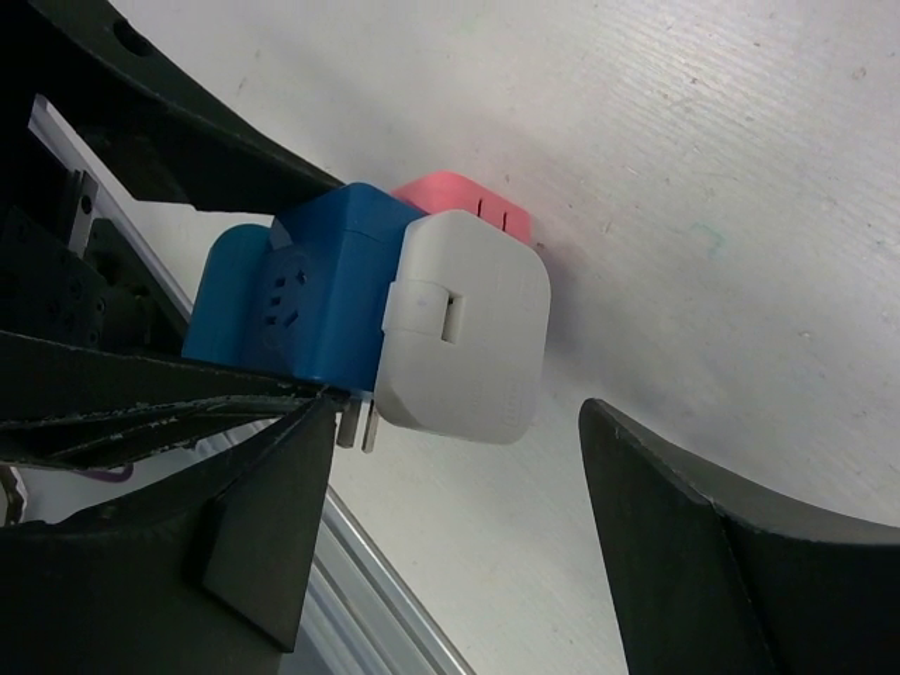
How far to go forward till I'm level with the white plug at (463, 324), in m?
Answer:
approximately 0.024 meters
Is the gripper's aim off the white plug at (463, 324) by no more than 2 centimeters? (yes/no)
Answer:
yes
